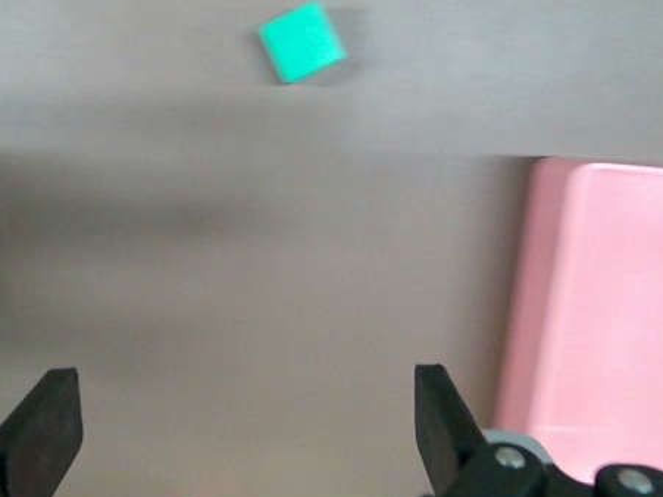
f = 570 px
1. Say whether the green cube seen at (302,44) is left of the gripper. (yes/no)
No.
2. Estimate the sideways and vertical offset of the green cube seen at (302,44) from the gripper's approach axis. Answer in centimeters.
Right: 2.6 centimeters / up: 12.1 centimeters.
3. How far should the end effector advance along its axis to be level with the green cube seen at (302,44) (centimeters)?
Around 28.8 centimeters.
